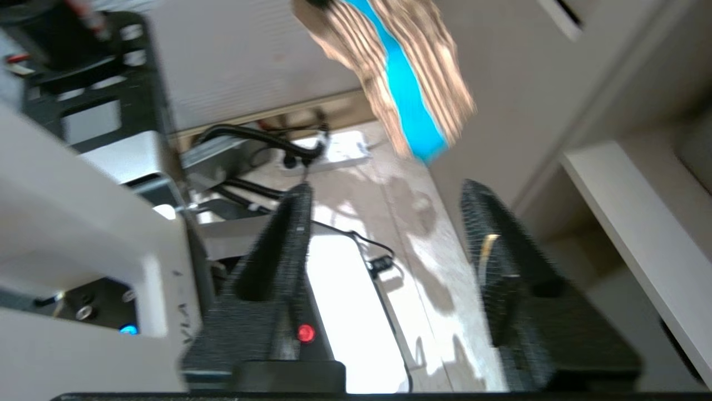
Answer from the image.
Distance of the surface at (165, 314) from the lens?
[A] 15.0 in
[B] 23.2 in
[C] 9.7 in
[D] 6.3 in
[C] 9.7 in
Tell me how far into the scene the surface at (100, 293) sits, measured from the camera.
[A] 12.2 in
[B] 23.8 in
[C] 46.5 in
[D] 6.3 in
[A] 12.2 in
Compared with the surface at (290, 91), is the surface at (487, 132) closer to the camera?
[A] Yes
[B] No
[A] Yes
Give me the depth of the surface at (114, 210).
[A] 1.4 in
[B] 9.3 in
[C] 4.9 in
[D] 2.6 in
[B] 9.3 in
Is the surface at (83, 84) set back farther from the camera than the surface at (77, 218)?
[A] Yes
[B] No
[A] Yes
